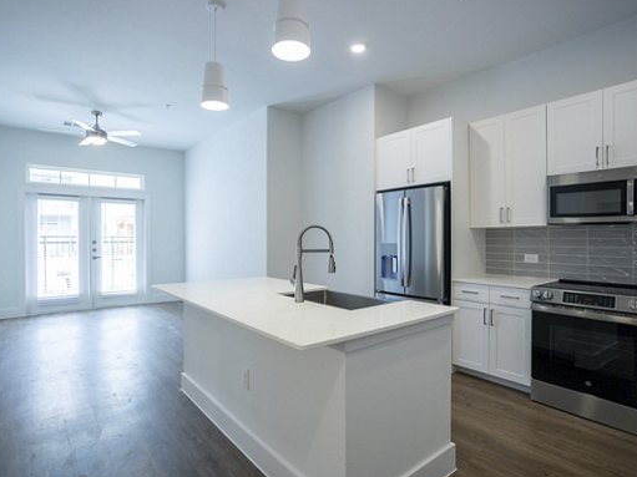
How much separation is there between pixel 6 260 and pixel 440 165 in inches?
258

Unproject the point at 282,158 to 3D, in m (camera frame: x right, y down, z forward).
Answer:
(-0.50, -1.10, 5.10)

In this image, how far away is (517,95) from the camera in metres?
3.56

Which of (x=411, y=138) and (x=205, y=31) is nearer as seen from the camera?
(x=205, y=31)

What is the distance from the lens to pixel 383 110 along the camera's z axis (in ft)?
13.9

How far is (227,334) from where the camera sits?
2.50 meters

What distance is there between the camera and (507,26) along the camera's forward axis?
2999 millimetres

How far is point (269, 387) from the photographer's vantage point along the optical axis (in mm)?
2092

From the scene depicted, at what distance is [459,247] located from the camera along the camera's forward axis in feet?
11.4

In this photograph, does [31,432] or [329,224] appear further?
[329,224]

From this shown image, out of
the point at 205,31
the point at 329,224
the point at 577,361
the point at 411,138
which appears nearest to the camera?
the point at 577,361

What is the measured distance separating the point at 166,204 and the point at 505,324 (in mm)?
6430

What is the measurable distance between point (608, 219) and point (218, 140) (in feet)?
17.8

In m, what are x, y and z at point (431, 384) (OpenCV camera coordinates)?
(0.60, 0.77, 1.95)

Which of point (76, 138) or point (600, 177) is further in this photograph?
point (76, 138)

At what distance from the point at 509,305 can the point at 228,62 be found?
11.3ft

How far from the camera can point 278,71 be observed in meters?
3.88

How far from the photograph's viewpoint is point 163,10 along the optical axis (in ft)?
9.31

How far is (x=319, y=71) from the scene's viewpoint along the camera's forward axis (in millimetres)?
3850

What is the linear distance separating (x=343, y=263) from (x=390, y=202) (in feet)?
3.52

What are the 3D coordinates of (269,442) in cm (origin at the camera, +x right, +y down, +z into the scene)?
(-27, 115, 208)

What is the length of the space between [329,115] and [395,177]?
4.78 ft

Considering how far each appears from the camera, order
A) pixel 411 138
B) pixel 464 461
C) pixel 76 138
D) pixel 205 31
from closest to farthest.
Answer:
pixel 464 461 → pixel 205 31 → pixel 411 138 → pixel 76 138
